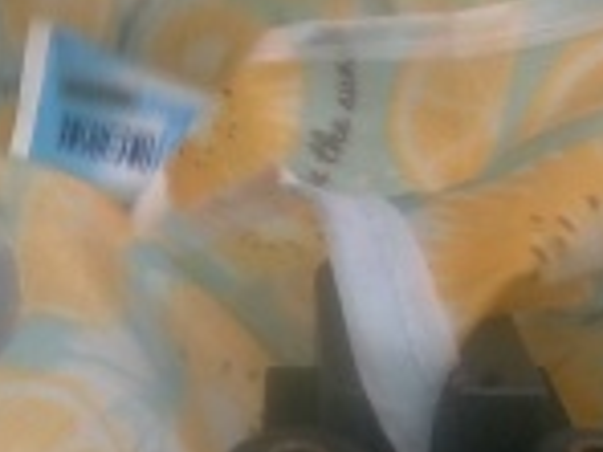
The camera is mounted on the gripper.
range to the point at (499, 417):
77 mm.
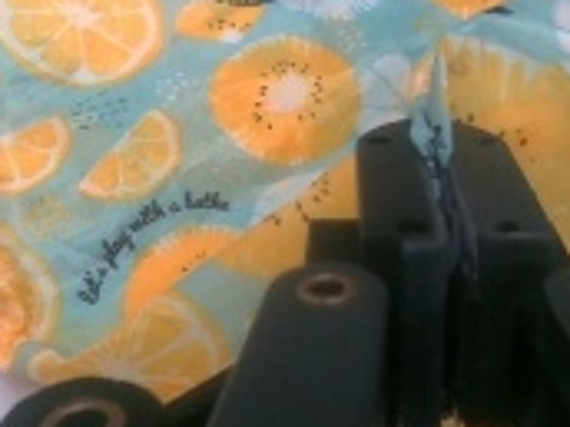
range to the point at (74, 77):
215 mm.
